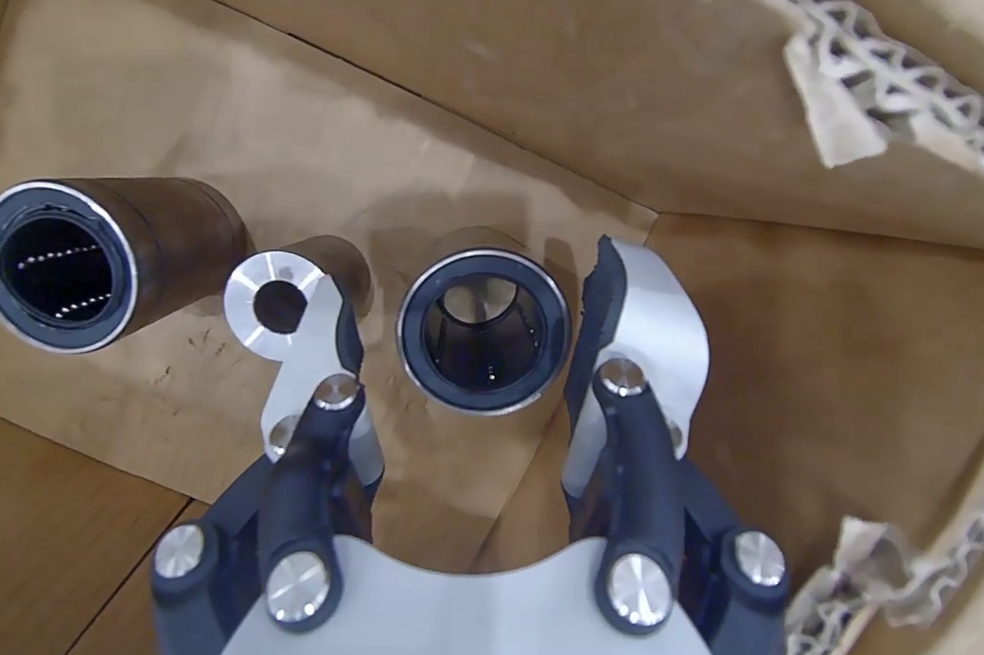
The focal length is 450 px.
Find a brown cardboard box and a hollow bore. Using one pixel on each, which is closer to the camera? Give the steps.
Brown cardboard box: pixel (893, 300), depth ≈ 8.2 cm
Hollow bore: pixel (56, 268), depth ≈ 13.4 cm
Comparison: 8.2 < 13.4
Closer to the camera: brown cardboard box
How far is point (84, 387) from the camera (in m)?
0.199
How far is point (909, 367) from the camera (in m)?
0.074
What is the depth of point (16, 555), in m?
0.151
